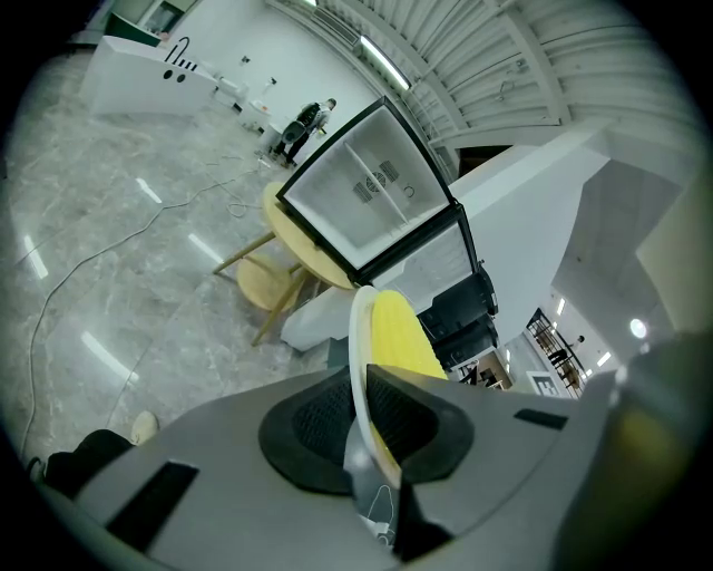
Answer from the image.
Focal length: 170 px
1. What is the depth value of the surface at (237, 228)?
121 centimetres
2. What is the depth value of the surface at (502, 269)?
88 centimetres
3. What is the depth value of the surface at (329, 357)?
93 centimetres
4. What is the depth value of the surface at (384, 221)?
76 centimetres
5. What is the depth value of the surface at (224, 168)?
134 centimetres
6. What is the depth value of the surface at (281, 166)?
265 centimetres
